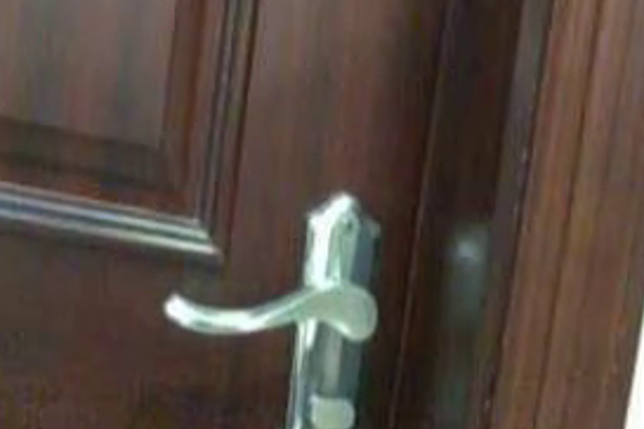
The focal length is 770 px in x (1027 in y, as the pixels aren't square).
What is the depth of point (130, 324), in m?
0.444
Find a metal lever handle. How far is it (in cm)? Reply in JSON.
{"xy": [343, 305], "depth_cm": 41.5}
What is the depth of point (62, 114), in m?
0.430
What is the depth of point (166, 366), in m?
0.450
